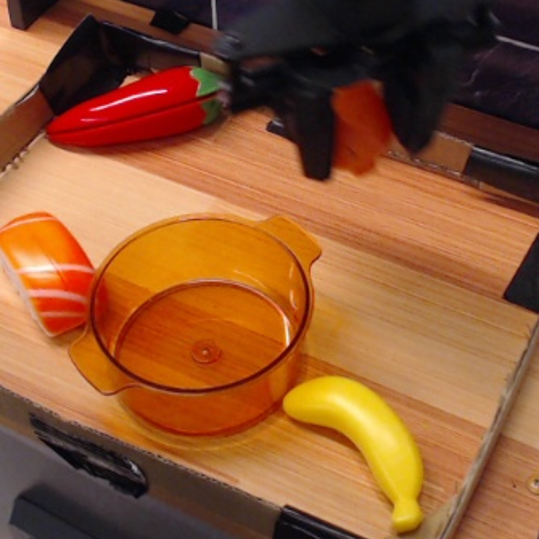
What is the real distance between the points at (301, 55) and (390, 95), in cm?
6.0
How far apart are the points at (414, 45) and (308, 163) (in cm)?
5.5
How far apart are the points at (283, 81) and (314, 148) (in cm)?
3.1
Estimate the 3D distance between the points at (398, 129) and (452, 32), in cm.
5.2
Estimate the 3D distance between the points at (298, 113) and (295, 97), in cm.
0.8
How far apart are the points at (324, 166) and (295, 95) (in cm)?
4.1
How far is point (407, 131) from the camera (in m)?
0.36
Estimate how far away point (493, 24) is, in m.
0.34
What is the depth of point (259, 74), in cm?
32.7
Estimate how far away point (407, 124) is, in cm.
36.1
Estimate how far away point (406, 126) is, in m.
0.36
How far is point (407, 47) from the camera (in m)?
0.34
